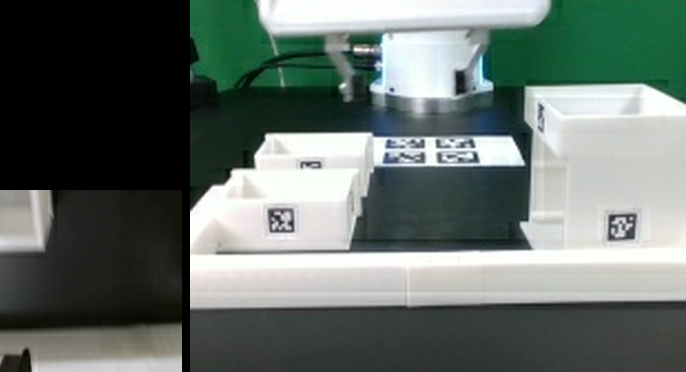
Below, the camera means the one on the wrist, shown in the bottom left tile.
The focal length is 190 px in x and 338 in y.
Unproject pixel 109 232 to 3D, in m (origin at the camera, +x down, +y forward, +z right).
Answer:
(-0.028, 0.194, 0.019)

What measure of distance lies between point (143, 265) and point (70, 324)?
3.57 inches

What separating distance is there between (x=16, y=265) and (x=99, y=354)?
0.101 metres

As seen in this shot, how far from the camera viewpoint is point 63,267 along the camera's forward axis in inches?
8.06

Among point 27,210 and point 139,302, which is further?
point 139,302

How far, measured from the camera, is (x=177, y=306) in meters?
0.217

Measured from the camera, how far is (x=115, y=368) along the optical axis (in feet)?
0.651

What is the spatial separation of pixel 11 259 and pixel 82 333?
0.087m

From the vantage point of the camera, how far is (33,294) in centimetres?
21.3

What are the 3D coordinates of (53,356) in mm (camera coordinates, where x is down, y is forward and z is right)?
(43, 200, -38)

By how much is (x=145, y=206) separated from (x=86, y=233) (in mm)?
61

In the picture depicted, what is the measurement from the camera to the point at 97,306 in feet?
0.713

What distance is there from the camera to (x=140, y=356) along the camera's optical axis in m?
0.198

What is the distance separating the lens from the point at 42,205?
158mm

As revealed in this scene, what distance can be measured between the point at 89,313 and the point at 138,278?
59mm

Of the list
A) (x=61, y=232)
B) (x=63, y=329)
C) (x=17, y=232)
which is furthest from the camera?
(x=63, y=329)

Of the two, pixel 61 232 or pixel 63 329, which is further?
pixel 63 329

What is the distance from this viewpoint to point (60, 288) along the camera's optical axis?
8.33 inches

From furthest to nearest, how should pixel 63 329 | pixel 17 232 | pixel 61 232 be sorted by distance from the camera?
pixel 63 329 > pixel 61 232 > pixel 17 232

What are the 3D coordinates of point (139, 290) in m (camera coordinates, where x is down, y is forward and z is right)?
(0.006, 0.212, 0.054)

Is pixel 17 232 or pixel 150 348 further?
pixel 150 348

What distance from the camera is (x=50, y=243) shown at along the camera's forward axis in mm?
197

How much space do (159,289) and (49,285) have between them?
12.0 centimetres
